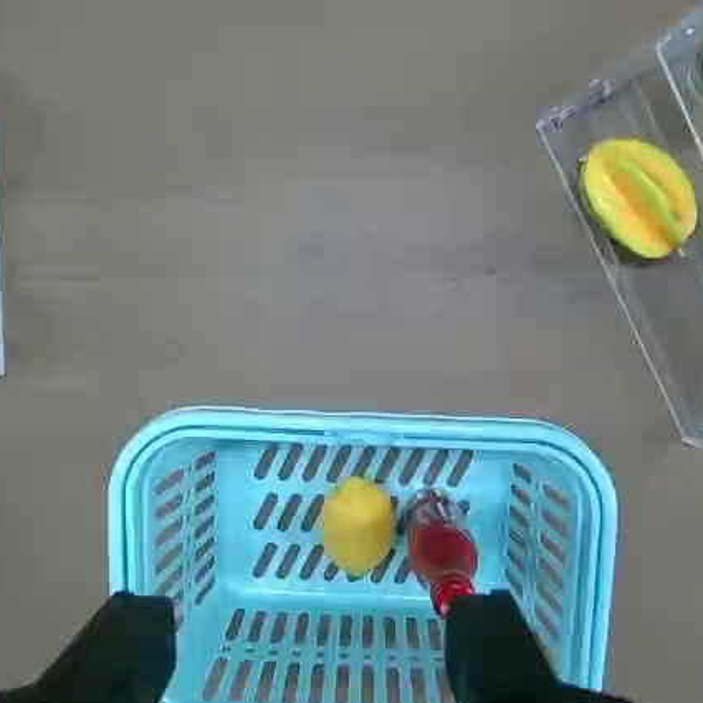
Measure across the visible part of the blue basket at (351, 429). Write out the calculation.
True size ~ 32.1 cm
Edge pixels: (107, 579), (610, 598)
Apparent size = sqrt((610 - 107)**2 + (598 - 579)**2) = 503 px
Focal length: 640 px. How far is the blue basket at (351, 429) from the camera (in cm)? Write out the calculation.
Distance from the camera = focal length * true size / apparent size = 640 * 32.1 / 503 = 40.8 cm
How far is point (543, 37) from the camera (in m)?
0.532
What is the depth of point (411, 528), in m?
0.519
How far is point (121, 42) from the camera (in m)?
0.543
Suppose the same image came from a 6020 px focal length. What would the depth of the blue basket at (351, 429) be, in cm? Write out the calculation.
Distance from the camera = focal length * true size / apparent size = 6020 * 32.1 / 503 = 384.2 cm
